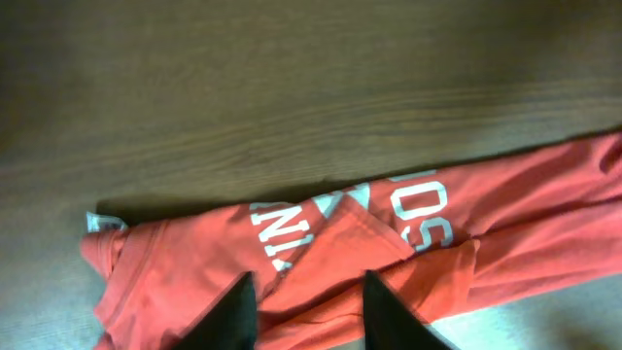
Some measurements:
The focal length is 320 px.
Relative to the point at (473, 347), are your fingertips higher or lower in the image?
higher
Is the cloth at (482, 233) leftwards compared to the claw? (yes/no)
no
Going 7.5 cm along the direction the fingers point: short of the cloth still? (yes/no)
yes
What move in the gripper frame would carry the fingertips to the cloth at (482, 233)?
right: 16.1 cm, down: 10.7 cm and forward: 17.1 cm
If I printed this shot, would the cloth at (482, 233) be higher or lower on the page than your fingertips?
higher
